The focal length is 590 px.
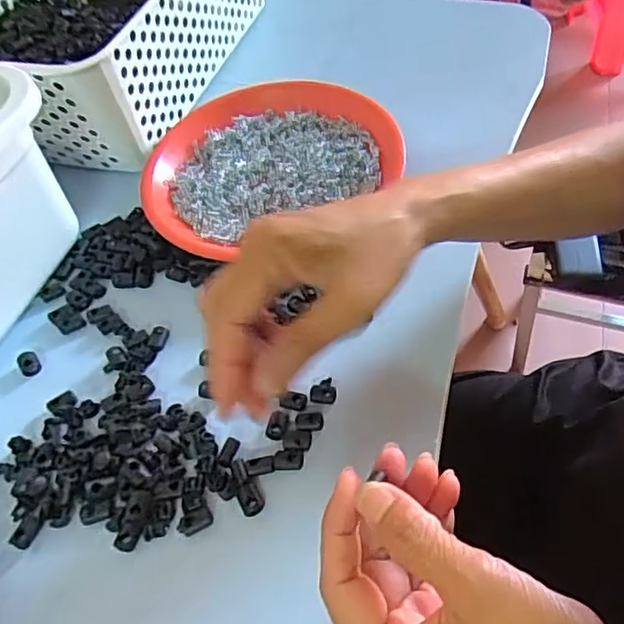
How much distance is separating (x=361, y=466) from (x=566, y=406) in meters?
0.246

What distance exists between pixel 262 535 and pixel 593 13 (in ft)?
5.438

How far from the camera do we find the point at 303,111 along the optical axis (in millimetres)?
505

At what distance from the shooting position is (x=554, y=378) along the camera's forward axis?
1.749 ft

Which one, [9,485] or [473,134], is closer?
[9,485]

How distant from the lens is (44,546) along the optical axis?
0.349 metres

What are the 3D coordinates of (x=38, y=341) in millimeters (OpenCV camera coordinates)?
(-171, 16, 432)

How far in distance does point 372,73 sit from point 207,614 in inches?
21.56

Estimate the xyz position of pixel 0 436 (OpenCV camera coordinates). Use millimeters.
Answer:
(-172, 68, 391)

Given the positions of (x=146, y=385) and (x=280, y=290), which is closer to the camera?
(x=280, y=290)

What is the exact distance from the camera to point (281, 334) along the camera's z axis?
28.6 cm

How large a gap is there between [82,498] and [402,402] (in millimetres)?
177

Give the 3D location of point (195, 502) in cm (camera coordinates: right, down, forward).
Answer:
(-5.7, 9.9, 34.6)

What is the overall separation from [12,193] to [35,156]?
1.20 inches

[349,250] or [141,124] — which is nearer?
[349,250]

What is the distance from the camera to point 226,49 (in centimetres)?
56.7

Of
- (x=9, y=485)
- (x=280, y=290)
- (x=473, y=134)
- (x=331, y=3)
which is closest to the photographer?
(x=280, y=290)

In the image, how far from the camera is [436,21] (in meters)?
0.599

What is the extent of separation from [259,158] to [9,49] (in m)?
0.224

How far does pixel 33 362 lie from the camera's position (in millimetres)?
420

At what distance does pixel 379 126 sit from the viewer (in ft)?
1.534

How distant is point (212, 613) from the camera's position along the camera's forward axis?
317 mm

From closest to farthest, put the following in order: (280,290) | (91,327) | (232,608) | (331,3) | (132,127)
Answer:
(280,290) < (232,608) < (91,327) < (132,127) < (331,3)
